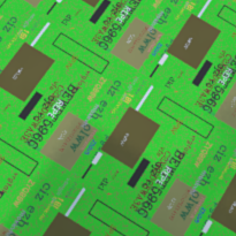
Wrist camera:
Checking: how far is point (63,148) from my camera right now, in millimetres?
1100 millimetres.
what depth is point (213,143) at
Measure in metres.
Estimated at 1.112 metres.
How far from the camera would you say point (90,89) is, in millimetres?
About 1144 millimetres.
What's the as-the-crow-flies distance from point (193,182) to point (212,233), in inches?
roughly 4.5 inches
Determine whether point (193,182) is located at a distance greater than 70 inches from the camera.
no
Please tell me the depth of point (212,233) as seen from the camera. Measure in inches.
It's about 41.3 inches away.
